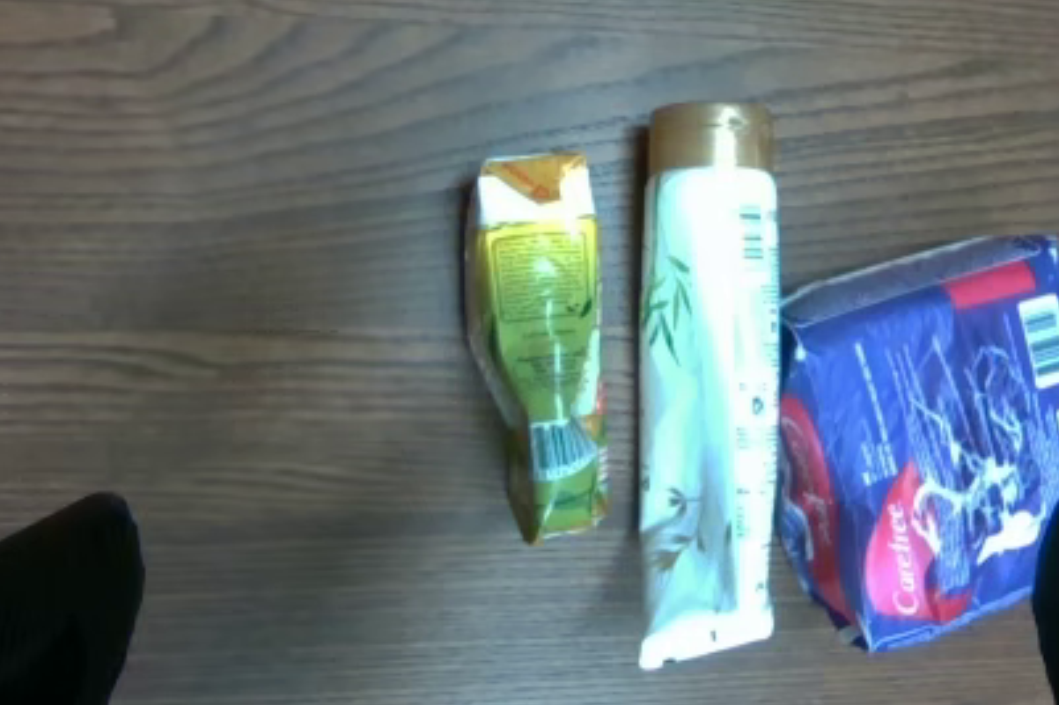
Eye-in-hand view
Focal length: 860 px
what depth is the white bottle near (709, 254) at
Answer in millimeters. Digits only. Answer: 307
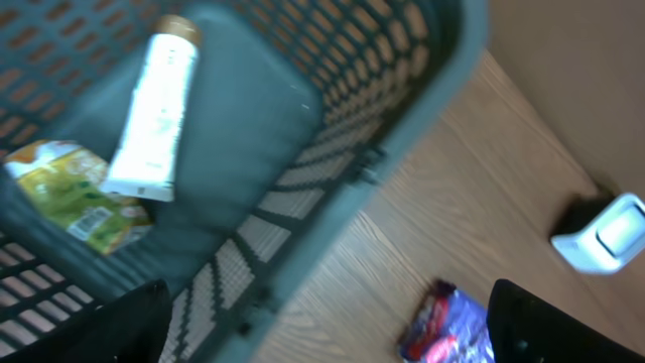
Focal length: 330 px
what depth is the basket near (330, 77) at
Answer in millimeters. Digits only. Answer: 398
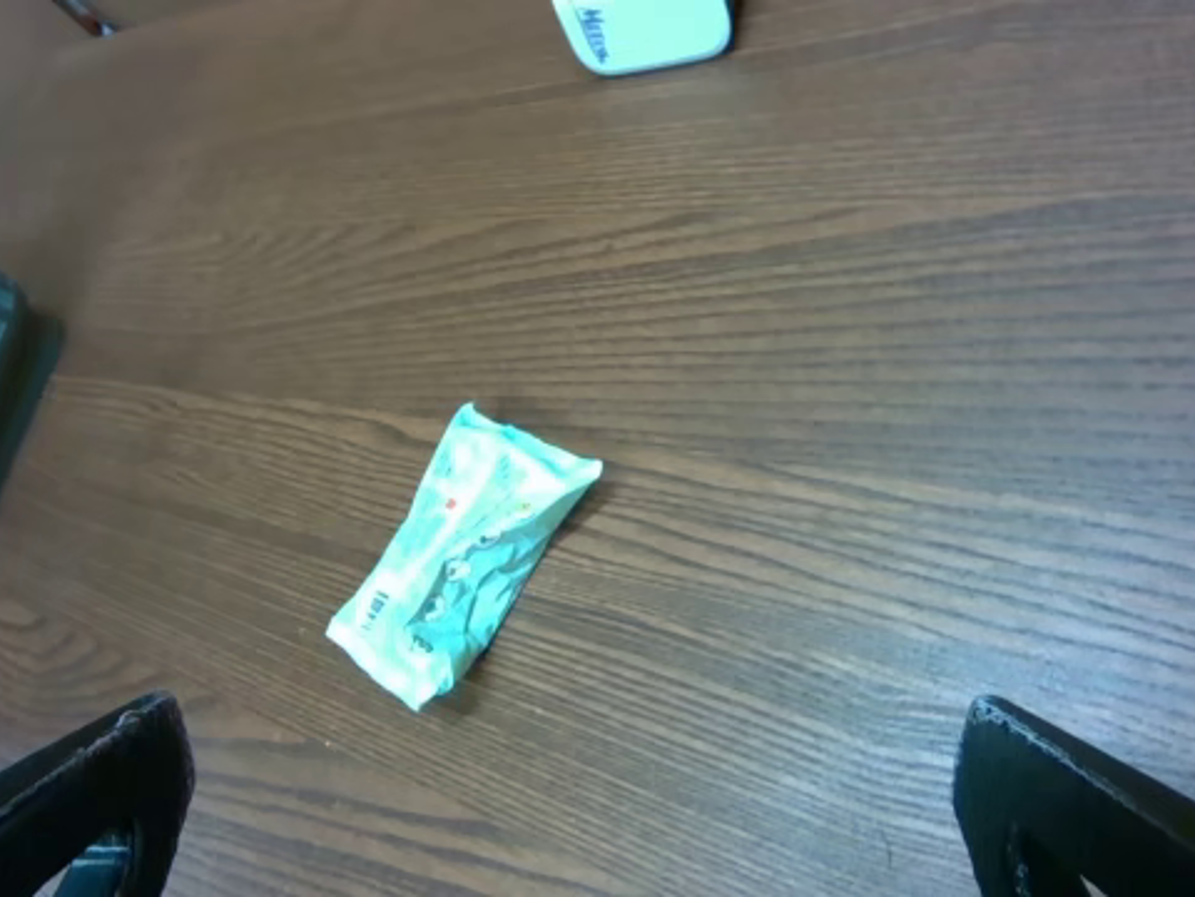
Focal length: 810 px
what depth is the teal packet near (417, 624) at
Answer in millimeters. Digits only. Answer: 330
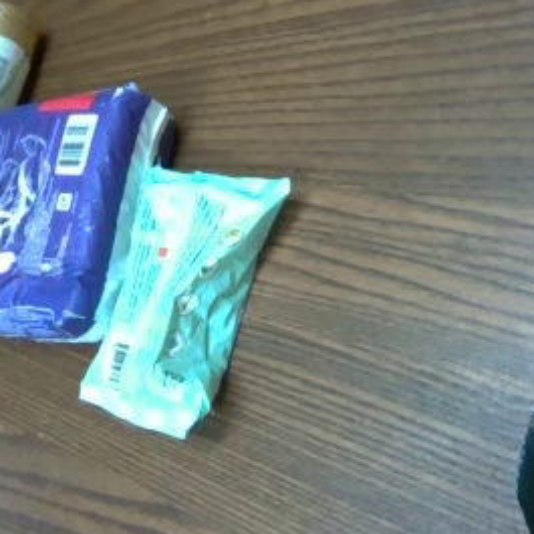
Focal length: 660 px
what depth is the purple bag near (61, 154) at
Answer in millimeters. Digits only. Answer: 334
